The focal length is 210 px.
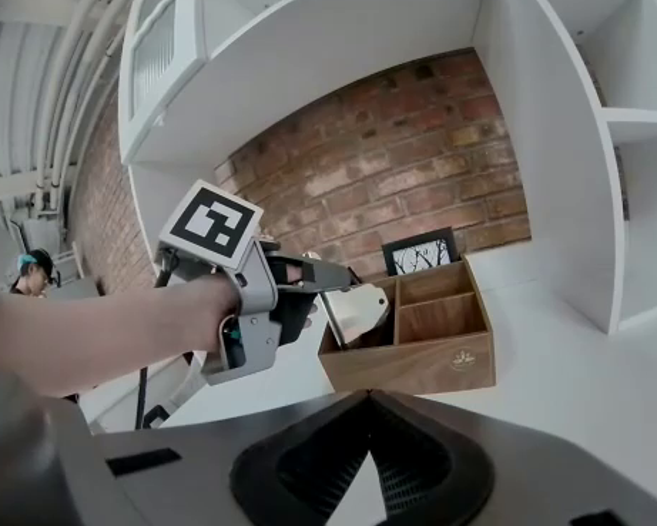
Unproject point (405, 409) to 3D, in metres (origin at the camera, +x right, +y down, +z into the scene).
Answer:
(0.030, 0.061, 0.073)

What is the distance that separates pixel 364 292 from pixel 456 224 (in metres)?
0.329

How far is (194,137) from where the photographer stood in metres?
0.425

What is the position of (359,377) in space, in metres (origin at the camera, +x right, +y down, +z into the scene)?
(0.034, 0.134, 0.230)

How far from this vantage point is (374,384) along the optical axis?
225 millimetres

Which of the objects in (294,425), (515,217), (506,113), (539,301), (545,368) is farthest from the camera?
(515,217)

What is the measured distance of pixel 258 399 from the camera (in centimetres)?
32.4

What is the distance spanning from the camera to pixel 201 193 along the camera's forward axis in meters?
0.173

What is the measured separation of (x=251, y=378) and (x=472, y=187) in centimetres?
62.8

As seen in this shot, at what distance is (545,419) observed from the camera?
0.327 feet

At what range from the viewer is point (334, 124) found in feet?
1.645

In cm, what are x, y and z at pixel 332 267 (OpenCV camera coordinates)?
(0.5, 0.5, 24.1)

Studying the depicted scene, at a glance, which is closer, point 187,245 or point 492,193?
point 187,245

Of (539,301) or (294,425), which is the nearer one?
(294,425)

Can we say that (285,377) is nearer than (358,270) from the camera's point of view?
Yes

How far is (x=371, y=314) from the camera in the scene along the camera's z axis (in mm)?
262

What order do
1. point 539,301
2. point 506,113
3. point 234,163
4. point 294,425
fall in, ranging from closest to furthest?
point 294,425
point 539,301
point 506,113
point 234,163

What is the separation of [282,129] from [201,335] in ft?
1.903

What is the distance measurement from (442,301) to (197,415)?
476 millimetres

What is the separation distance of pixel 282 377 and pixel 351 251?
341mm

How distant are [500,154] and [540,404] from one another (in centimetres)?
49.0

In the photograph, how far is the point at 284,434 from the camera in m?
0.061

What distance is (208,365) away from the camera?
0.178 metres
